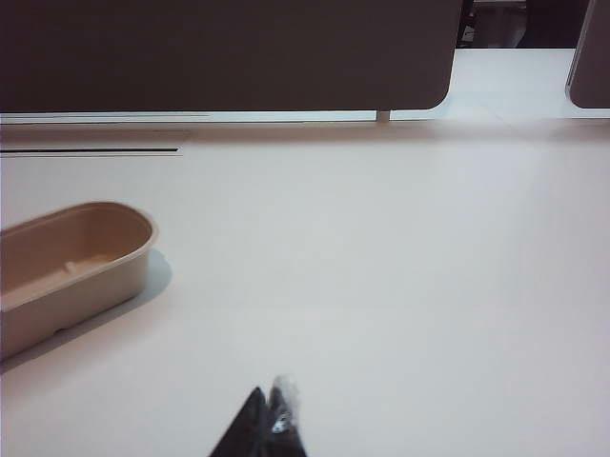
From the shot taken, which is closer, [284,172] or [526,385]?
[526,385]

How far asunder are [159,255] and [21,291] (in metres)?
0.111

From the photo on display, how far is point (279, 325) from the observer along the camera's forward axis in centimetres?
32.4

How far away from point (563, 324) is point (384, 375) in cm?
14.8

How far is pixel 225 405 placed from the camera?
265 millimetres

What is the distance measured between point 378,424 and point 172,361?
0.465ft

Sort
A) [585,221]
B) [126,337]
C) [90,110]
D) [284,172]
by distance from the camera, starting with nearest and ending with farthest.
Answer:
[126,337] → [585,221] → [284,172] → [90,110]

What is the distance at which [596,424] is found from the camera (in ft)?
0.826

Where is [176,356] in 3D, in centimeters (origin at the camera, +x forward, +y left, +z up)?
(29.9, 9.2, -8.9)

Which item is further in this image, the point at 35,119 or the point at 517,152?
the point at 35,119

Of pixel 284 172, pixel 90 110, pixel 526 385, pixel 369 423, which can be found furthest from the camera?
pixel 90 110

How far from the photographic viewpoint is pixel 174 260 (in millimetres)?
396

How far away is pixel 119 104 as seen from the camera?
28.34 inches

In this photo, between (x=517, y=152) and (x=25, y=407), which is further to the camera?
(x=517, y=152)

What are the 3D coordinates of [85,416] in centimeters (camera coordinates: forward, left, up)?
(25.9, 13.4, -11.3)

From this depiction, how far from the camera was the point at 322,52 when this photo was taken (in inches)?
26.52

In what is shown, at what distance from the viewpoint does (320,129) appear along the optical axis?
720 millimetres

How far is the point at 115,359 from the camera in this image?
0.297m

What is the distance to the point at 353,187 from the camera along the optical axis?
52.8 cm

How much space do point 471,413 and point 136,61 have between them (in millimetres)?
670

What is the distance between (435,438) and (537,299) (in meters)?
0.162

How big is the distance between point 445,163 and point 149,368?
1.489 ft

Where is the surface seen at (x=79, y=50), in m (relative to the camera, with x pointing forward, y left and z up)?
(0.671, 0.356, 0.272)
